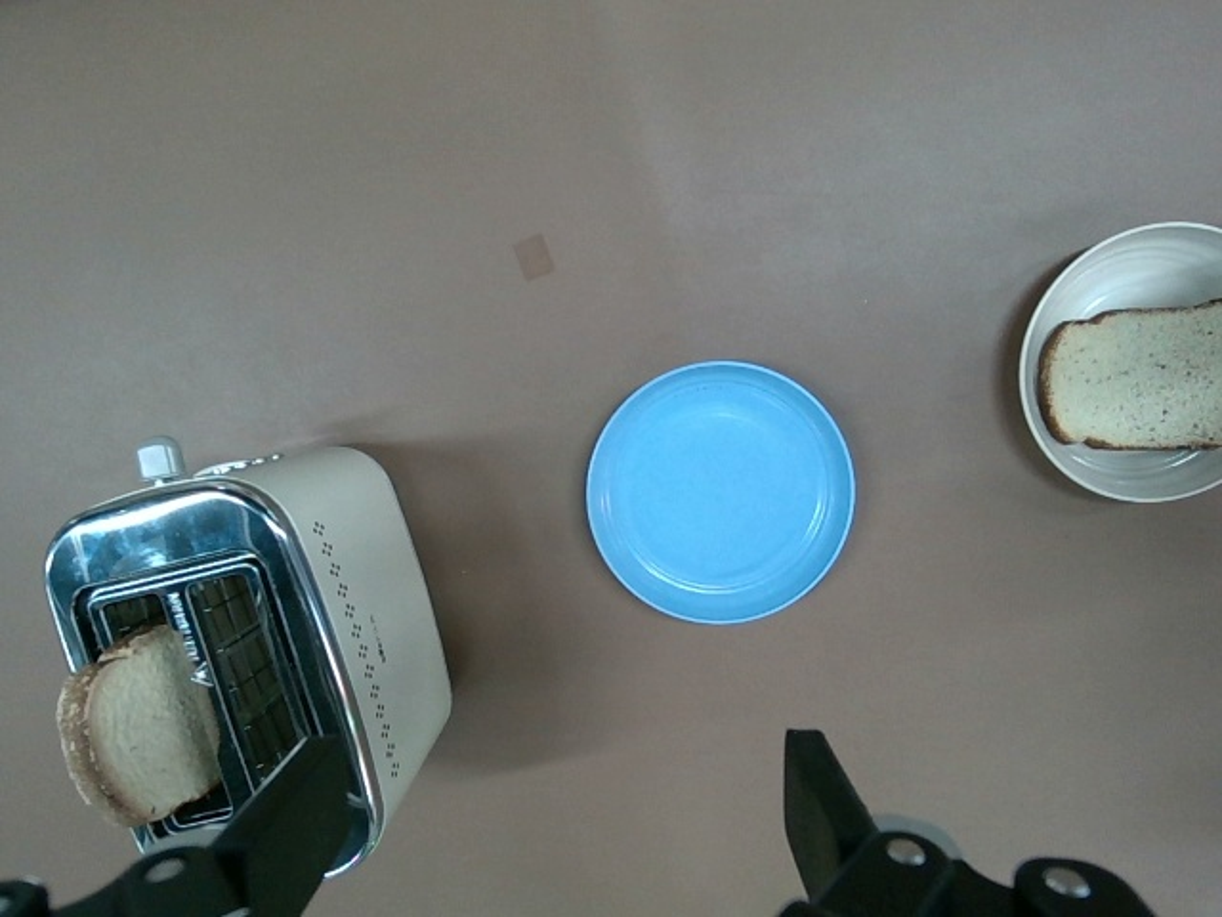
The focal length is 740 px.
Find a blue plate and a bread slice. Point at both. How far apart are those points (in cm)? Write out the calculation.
Blue plate: pixel (718, 486), depth ≈ 56.2 cm
Bread slice: pixel (138, 725), depth ≈ 39.9 cm
Offset in the image plane ≈ 36.0 cm
Depth offset = 56.2 - 39.9 = 16.3 cm
Straight-line distance = √(offset in the image plane² + depth offset²) = √(36.0² + 16.3²) = 39.5 cm
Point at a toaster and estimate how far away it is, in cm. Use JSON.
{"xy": [277, 558], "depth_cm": 40.5}
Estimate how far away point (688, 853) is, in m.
0.617
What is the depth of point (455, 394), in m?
0.570
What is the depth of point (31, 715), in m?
0.622
